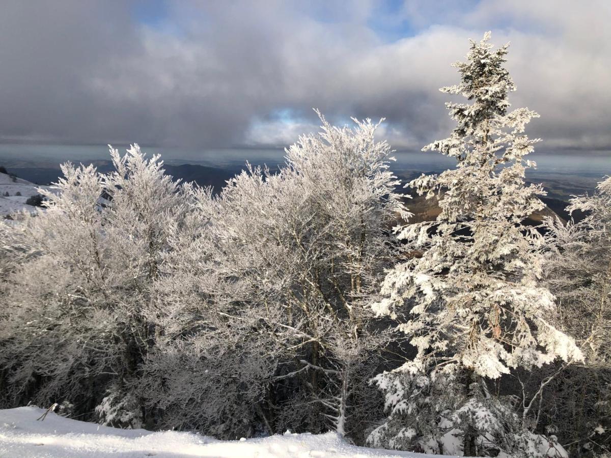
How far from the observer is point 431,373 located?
296 inches

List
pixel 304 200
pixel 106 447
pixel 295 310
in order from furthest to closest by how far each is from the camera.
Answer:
pixel 295 310
pixel 304 200
pixel 106 447

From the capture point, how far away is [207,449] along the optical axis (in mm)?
3926

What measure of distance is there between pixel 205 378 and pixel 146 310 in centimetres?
328

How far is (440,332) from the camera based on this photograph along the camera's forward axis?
9.56 metres

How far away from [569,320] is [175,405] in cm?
1700

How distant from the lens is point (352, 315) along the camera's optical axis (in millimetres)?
10867

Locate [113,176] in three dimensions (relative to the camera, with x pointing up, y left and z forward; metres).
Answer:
(2.52, 9.29, 14.62)

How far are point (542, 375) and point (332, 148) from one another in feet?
43.8

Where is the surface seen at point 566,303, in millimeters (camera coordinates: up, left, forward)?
(-3263, -11437, 13234)

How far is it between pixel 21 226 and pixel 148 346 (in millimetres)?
7020

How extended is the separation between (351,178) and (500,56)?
5238 mm

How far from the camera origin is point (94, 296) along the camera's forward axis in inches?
476

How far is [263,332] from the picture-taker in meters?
11.0

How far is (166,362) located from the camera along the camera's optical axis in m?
11.0

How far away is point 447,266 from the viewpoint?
7789 mm

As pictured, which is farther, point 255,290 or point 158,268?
point 158,268

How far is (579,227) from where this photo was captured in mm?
13938

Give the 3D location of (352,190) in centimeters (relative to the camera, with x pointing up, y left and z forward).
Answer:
(133, -161, 1045)

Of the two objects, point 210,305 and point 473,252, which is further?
point 210,305

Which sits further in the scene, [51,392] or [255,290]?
[51,392]

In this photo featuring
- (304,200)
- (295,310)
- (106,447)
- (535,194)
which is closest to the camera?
(106,447)

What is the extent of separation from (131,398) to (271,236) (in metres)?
8.82
